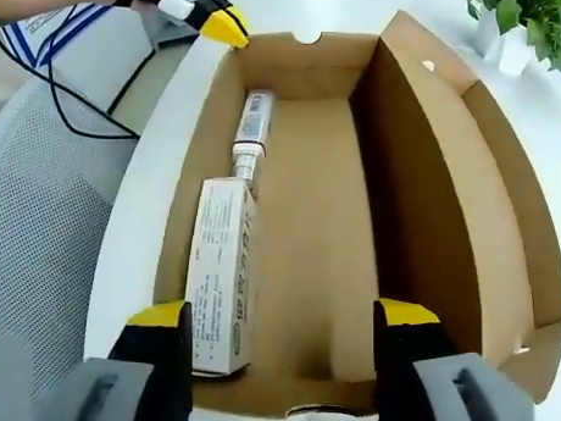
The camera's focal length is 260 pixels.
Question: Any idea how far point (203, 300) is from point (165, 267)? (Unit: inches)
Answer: 1.0in

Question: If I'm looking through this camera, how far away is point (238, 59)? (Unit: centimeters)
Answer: 22.9cm

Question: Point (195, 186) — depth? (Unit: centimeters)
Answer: 15.6cm

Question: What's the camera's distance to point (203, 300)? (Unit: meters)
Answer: 0.126m

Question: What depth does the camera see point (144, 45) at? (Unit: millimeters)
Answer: 1661mm

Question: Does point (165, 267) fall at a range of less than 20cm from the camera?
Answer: yes

